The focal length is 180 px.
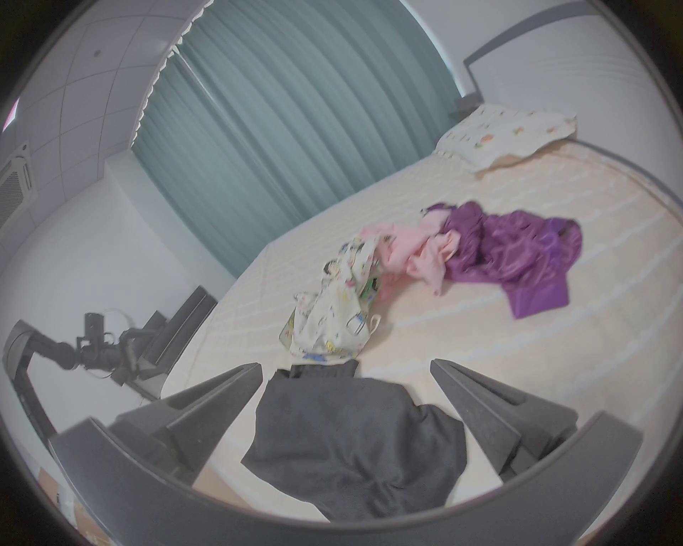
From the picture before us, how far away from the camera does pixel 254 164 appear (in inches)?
58.17

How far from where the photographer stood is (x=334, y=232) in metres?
0.797

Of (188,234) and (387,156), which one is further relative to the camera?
(188,234)

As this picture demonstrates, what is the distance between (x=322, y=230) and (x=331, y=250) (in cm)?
31.5

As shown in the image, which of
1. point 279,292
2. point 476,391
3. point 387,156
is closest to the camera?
point 476,391

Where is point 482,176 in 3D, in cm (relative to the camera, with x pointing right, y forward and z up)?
(44.2, 44.4, 30.3)

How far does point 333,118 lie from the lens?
1152 mm

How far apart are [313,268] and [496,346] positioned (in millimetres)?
551

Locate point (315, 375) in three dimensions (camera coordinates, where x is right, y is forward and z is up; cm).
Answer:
(-4.2, 28.2, -16.9)

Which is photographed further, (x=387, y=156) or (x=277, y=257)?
(x=387, y=156)

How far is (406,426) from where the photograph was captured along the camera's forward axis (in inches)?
5.96

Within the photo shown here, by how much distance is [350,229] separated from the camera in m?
0.723

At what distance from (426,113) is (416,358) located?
5.234ft

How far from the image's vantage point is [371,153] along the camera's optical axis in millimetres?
1286

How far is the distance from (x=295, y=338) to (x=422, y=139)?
156.6 centimetres

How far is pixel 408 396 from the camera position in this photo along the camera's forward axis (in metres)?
0.181

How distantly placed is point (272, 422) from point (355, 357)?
17.0 centimetres

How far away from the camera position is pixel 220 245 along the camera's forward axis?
7.342 ft

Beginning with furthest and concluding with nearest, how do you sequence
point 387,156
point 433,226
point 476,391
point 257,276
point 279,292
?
point 387,156 → point 257,276 → point 279,292 → point 433,226 → point 476,391

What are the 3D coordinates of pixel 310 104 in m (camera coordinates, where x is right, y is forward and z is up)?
(-0.234, 1.099, 1.298)

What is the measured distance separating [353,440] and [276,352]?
309 mm

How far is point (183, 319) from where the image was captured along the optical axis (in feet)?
6.067

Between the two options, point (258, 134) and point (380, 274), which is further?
point (258, 134)
